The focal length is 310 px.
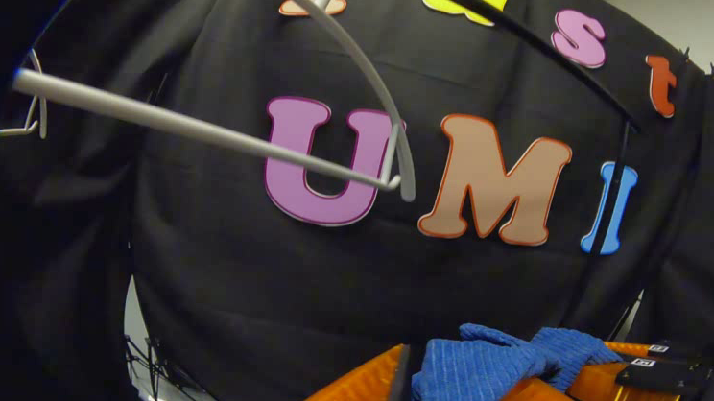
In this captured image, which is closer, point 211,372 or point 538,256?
point 538,256

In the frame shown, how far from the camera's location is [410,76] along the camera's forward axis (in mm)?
585

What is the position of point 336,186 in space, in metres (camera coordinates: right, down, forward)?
(-0.043, -0.032, 0.623)

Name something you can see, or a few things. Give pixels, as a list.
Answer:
- bare hanger [269,59]
- blue knit garment [465,381]
- rail [518,29]

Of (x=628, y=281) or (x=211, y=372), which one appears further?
(x=211, y=372)

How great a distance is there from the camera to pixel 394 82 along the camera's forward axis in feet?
1.932

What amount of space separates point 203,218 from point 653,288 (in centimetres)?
118.1

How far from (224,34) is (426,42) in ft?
1.622

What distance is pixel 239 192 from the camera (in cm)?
63.4

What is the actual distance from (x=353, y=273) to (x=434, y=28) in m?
0.639

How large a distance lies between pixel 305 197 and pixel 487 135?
0.400 m

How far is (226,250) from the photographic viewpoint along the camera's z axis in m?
0.650

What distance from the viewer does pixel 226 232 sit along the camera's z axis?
645mm

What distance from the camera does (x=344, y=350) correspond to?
2.201ft

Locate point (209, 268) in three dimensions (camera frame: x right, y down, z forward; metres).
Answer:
(-0.362, 0.172, 0.657)

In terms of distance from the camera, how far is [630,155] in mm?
542

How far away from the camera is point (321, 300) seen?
0.653m
